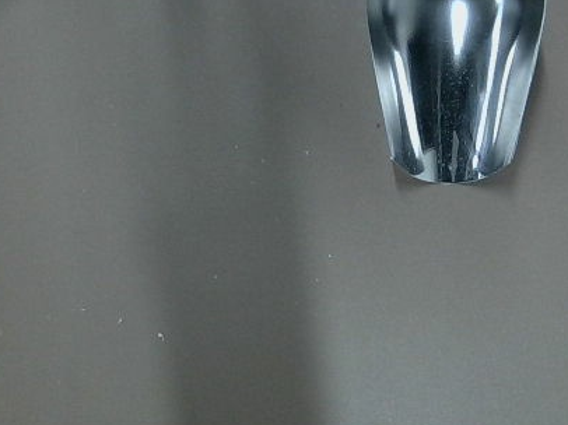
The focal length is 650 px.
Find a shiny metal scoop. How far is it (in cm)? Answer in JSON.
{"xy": [458, 66], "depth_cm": 35.7}
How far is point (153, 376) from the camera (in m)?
0.392
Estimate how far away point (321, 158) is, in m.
0.390
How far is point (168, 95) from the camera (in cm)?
39.8
